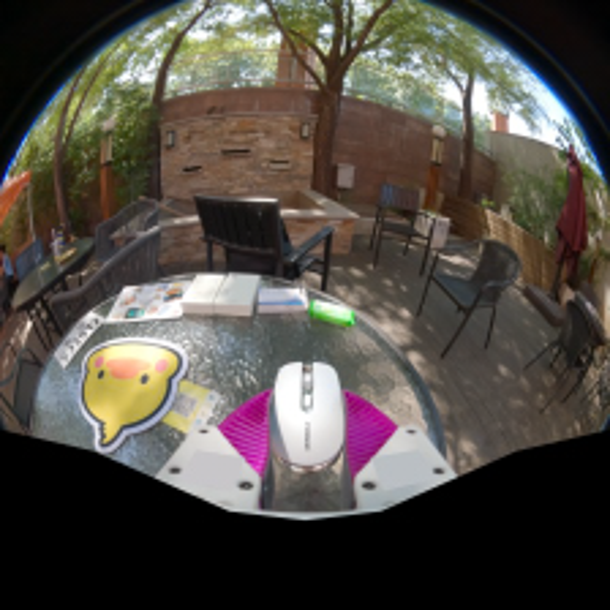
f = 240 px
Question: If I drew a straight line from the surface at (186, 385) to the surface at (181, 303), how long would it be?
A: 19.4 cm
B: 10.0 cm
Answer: A: 19.4 cm

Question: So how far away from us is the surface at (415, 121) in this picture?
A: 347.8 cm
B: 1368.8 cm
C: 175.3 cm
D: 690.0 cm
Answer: A: 347.8 cm

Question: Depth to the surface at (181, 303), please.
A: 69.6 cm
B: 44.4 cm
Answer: B: 44.4 cm

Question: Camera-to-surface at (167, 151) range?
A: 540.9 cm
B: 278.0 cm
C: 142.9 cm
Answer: B: 278.0 cm

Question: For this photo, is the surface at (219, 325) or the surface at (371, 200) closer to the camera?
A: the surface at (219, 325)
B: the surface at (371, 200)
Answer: A: the surface at (219, 325)

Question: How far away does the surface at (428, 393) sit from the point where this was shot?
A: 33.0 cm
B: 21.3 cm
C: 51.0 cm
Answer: A: 33.0 cm

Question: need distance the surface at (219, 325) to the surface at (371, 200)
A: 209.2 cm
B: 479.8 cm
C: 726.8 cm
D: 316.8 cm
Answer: B: 479.8 cm

